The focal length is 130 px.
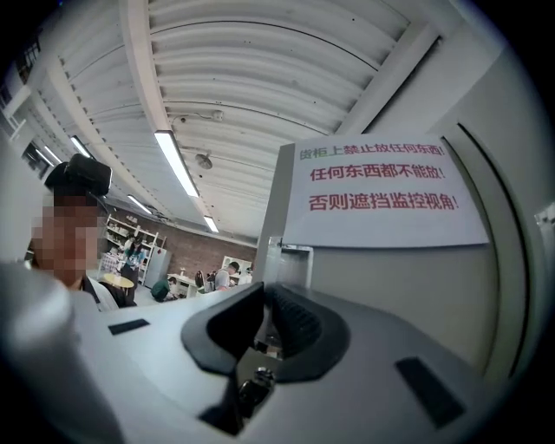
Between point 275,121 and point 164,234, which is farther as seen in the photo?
point 164,234

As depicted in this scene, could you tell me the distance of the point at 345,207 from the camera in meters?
0.112

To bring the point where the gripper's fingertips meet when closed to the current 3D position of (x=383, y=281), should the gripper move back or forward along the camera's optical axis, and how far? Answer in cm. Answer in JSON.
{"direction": "back", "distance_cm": 1.9}

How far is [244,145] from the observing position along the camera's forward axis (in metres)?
1.366

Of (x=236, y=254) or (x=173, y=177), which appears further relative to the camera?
(x=236, y=254)

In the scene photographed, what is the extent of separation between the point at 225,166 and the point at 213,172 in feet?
0.919

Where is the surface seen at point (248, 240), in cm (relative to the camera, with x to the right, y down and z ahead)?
(-88.2, 72.1, 479.9)

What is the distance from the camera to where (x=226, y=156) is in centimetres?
154.6

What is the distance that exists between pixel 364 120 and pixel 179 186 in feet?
10.248

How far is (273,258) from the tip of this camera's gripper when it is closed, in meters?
0.023

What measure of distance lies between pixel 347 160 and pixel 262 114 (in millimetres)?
1284

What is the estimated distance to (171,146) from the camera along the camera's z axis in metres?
0.995

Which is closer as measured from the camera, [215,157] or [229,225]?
[215,157]

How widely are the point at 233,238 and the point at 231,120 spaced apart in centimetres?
409.2

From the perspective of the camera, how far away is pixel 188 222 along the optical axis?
4437 millimetres

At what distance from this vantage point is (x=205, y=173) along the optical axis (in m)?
1.899

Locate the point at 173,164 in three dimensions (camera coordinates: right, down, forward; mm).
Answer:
(-1145, -659, 1237)

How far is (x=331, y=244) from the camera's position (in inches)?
4.21

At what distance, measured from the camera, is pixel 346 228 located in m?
0.107

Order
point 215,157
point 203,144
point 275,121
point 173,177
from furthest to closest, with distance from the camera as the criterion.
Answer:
1. point 173,177
2. point 215,157
3. point 203,144
4. point 275,121

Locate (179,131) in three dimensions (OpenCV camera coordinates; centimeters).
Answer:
(-111.3, -108.8, 120.7)

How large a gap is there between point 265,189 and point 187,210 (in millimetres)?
2813

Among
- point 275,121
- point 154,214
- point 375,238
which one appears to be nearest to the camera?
point 375,238

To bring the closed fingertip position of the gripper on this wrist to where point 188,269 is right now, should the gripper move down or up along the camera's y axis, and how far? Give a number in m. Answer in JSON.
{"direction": "down", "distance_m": 1.668}

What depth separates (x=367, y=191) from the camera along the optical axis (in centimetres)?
11.2

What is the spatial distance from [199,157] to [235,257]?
13.375ft

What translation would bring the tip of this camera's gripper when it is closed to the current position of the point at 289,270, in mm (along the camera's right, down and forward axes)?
(22, -10, 5)
